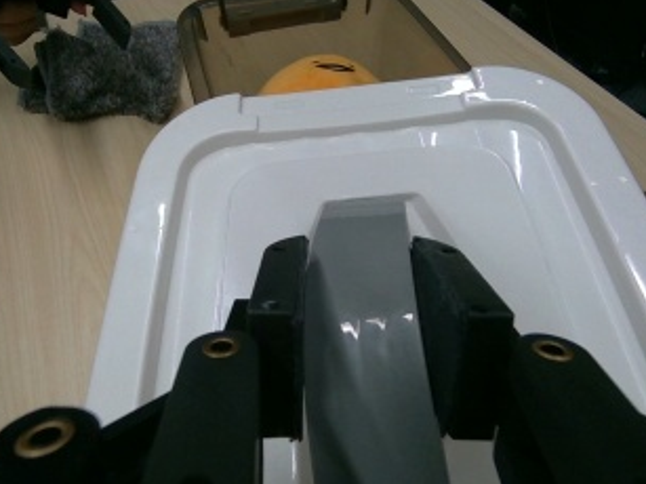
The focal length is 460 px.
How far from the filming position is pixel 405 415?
0.076 m

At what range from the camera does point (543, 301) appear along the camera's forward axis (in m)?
0.137

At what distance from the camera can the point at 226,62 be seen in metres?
0.353

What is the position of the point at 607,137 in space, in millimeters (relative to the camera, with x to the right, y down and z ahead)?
(104, -38, 168)

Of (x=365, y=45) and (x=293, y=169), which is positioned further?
(x=365, y=45)

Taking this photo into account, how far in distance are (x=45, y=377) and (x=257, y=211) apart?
22.5cm

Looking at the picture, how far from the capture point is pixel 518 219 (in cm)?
15.9

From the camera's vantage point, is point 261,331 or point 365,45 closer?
point 261,331

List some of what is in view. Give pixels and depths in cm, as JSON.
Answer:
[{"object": "toy", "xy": [320, 74], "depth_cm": 31.0}, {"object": "open container", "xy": [394, 28], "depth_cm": 34.2}, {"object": "lid", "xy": [215, 198], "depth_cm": 17.1}]

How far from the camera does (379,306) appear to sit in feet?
0.287

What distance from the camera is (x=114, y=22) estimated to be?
1.252 feet

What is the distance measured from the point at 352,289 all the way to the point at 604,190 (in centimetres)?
11.0

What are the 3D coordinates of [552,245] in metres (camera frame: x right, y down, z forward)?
(0.075, 0.001, 0.151)

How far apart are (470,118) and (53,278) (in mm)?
311

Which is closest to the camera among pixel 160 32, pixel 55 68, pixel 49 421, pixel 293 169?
pixel 49 421

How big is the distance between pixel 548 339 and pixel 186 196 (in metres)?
0.134

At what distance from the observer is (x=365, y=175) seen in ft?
0.564

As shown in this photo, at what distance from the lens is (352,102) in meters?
0.187
